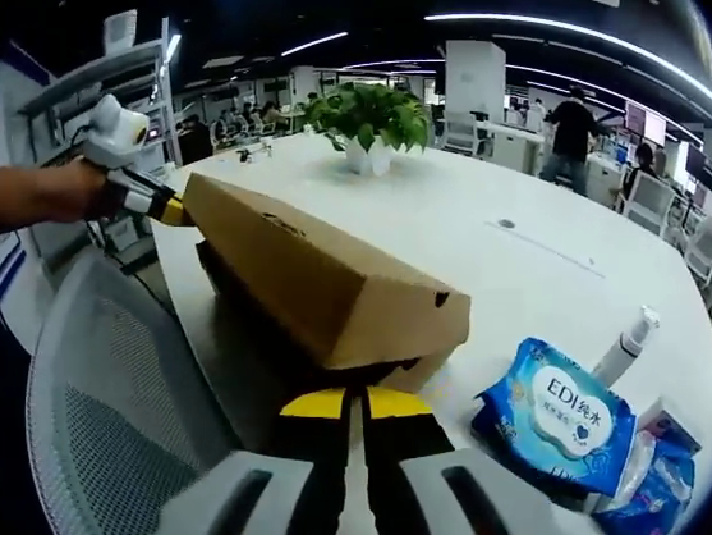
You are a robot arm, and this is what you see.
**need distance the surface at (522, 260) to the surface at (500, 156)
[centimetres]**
around 294.6 centimetres

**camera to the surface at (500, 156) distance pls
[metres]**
around 2.655 metres

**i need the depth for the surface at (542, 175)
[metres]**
around 2.234 metres

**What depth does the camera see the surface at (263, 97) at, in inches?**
around 220.3 inches

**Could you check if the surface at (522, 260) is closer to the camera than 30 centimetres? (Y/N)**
N

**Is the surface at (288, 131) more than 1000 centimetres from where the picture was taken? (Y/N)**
N

